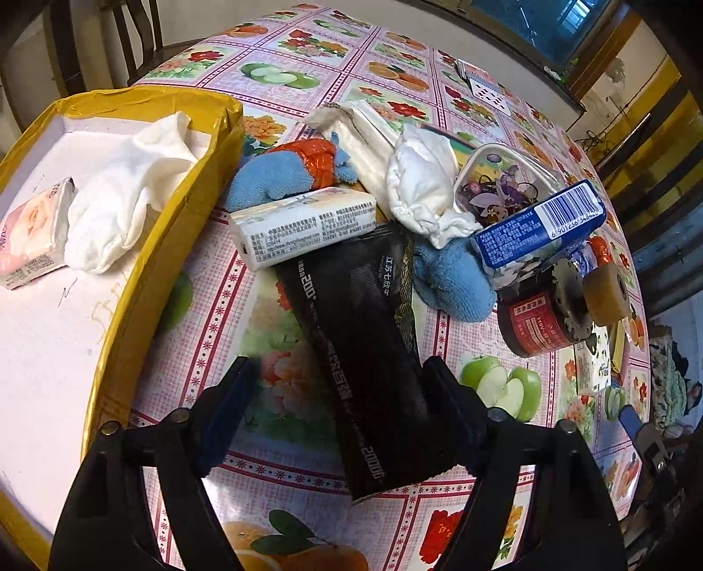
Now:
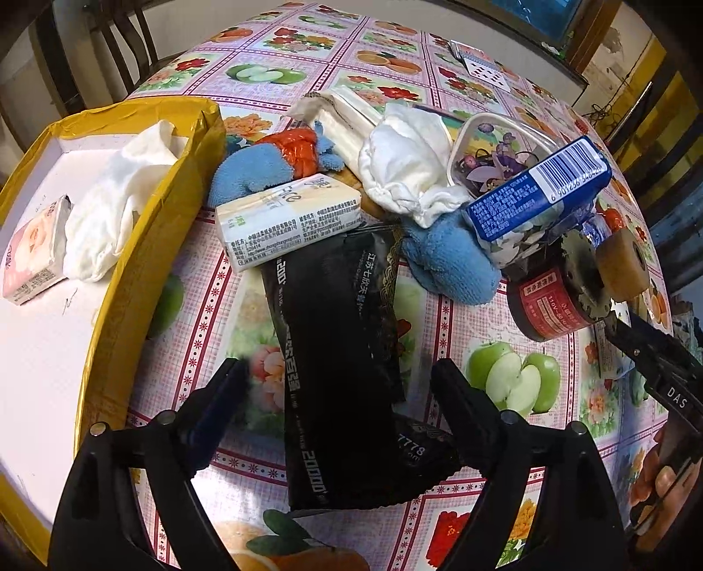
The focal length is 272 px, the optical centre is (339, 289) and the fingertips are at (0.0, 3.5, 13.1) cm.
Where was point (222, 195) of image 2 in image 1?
[241, 199]
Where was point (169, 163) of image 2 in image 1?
[185, 157]
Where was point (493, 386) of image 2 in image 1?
[482, 396]
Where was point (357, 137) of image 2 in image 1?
[371, 152]
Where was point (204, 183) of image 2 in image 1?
[220, 182]
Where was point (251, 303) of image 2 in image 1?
[262, 308]
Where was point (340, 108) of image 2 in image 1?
[358, 123]
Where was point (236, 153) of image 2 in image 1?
[257, 158]
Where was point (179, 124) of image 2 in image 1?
[196, 118]
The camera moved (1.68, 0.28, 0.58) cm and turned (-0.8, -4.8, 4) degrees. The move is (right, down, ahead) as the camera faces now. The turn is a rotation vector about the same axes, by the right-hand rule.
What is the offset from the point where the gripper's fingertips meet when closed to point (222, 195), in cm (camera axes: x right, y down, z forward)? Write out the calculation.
Match in image 1: (241, 199)
Lens distortion: too large to triangulate
Estimated depth ≈ 13.3 cm
Right of the camera ≈ -6.4 cm
Down from the camera ≈ -5.2 cm
From the fingertips = (right, down, depth) − fingertips = (-6.4, -5.2, 13.3) − (0.0, 3.5, 13.1) = (-6.4, -8.7, 0.2) cm
Would closing now pinch that exact spot? no
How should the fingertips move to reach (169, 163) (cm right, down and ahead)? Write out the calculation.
Match in image 1: (185, 157)
Lens distortion: too large to triangulate
Estimated depth ≈ 12.6 cm
Right of the camera ≈ -10.1 cm
Down from the camera ≈ -7.6 cm
From the fingertips = (right, down, depth) − fingertips = (-10.1, -7.6, 12.6) − (0.0, 3.5, 13.1) = (-10.1, -11.1, -0.5) cm
Would closing now pinch that exact spot? no
